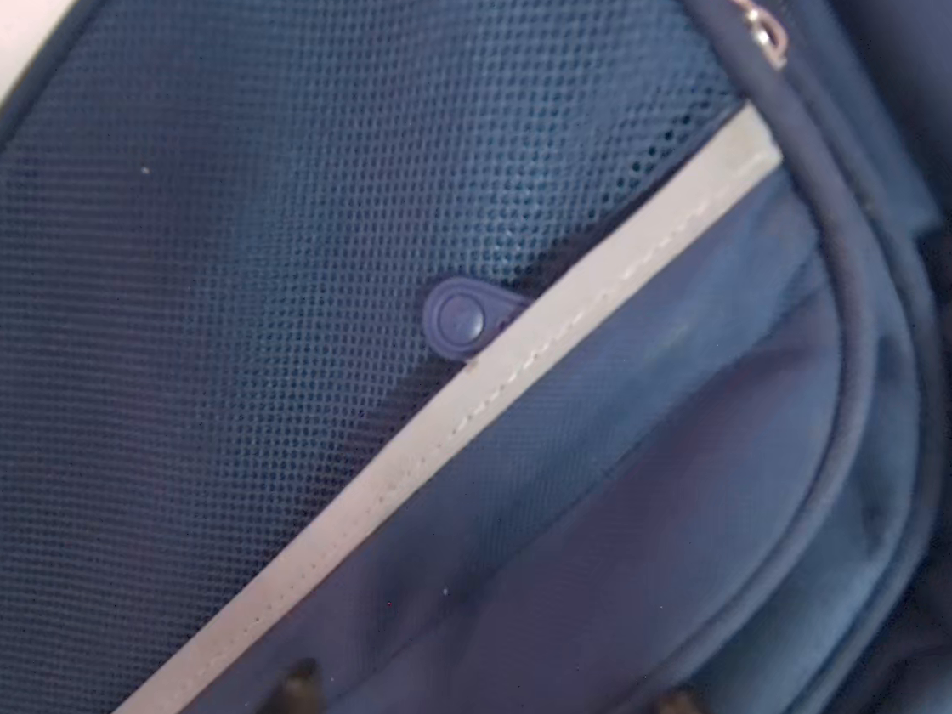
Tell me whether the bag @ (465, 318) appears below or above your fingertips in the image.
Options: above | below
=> above
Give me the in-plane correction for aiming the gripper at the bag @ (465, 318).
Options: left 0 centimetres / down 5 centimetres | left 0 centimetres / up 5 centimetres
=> left 0 centimetres / up 5 centimetres
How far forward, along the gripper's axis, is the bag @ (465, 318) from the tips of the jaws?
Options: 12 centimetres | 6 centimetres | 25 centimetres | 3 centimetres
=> 3 centimetres
